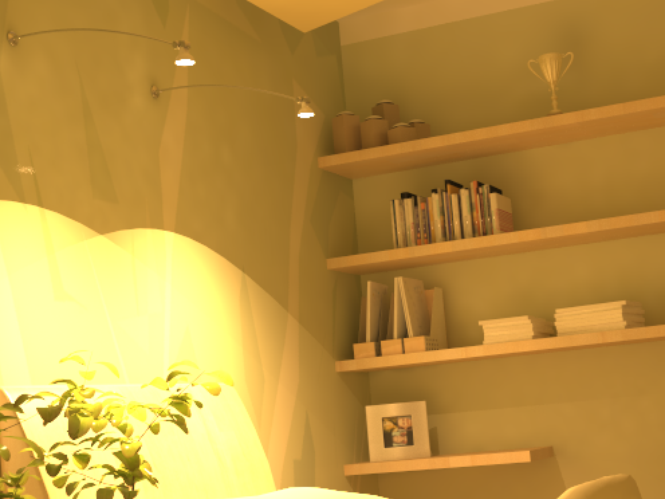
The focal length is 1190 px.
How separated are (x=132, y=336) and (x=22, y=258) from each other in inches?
18.5

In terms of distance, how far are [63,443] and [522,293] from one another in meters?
2.41

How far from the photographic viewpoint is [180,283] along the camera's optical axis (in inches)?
147

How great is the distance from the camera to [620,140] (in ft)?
14.7

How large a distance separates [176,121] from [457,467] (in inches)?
70.2

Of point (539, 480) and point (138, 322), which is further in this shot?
point (539, 480)

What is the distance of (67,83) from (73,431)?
123cm

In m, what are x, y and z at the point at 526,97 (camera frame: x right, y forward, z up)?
(0.76, 4.67, 0.60)

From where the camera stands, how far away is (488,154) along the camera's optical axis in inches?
185

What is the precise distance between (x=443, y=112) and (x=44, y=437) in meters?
2.45

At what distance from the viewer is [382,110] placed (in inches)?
188

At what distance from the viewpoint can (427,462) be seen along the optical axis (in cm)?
439

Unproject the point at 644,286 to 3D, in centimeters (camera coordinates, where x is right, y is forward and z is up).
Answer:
(117, 438, -13)

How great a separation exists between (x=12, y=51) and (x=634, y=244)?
2.34m

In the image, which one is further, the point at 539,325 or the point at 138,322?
the point at 539,325

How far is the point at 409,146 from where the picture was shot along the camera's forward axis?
14.9 ft

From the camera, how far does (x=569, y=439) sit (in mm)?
4457

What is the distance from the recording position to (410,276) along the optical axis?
4820 mm

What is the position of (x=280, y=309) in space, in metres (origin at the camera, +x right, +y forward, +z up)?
(-0.18, 4.28, -0.21)

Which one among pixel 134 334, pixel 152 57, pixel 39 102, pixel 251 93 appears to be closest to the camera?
pixel 39 102

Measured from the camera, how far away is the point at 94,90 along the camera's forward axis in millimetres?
3498

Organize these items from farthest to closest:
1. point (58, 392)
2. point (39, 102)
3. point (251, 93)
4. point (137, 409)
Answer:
point (251, 93) > point (39, 102) > point (58, 392) > point (137, 409)

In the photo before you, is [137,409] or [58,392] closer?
[137,409]
